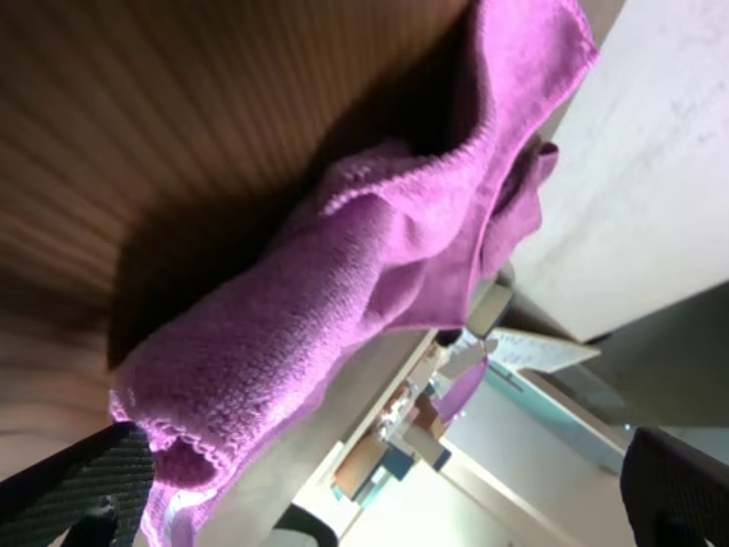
Input: Report the depth value at point (591, 189).
A. 32.3 inches B. 285.5 inches C. 138.1 inches D. 66.7 inches
Output: A. 32.3 inches
Input: Let me know the depth of point (470, 389).
A. 23.2 inches B. 70.6 inches C. 33.6 inches D. 48.7 inches
Output: B. 70.6 inches
Input: Estimate, in the real 3D scene, the distance from point (591, 189) to point (494, 471).
A. 113.3 inches B. 41.8 inches C. 68.8 inches
Output: A. 113.3 inches
Input: Order point (76, 430) and point (529, 479) by distance to the camera: which is closest?
A. point (529, 479) B. point (76, 430)
Output: B. point (76, 430)
Input: Find the distance between point (450, 309) and the camera.
A. 15.6 inches B. 31.0 inches
Output: A. 15.6 inches
Input: Please tell me the depth of point (494, 471) as seen from the camera.
A. 192.5 inches B. 127.9 inches
Output: B. 127.9 inches
Input: Tell me the distance from the viewpoint to point (17, 315).
A. 1.9 inches B. 3.4 inches C. 1.0 inches
Output: B. 3.4 inches
